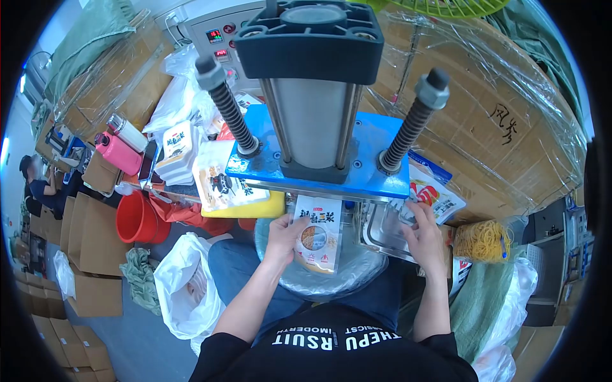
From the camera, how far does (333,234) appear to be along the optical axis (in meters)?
0.368

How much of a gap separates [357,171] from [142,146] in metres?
0.772

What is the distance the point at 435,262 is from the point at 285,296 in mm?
380

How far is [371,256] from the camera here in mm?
493

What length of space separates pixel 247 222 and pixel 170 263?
403mm

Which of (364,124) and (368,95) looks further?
(368,95)

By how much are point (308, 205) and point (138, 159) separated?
670 mm

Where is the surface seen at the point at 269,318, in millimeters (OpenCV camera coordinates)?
(-81, 331, 412)

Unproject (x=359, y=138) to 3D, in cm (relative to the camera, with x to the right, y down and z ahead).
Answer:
(7.5, -6.4, 24.1)

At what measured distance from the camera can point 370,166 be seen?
8.92 inches

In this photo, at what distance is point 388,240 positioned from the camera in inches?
16.11

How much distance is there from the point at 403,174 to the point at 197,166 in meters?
0.405

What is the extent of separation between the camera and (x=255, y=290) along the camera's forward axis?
1.025 feet

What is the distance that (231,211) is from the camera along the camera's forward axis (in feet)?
1.425

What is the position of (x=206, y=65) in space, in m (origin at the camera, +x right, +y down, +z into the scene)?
(-0.074, -0.095, 0.118)

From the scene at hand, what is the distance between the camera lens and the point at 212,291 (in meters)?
0.584

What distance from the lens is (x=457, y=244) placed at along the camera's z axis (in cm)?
31.0

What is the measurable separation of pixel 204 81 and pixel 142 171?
643 millimetres

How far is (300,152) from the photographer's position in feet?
0.615
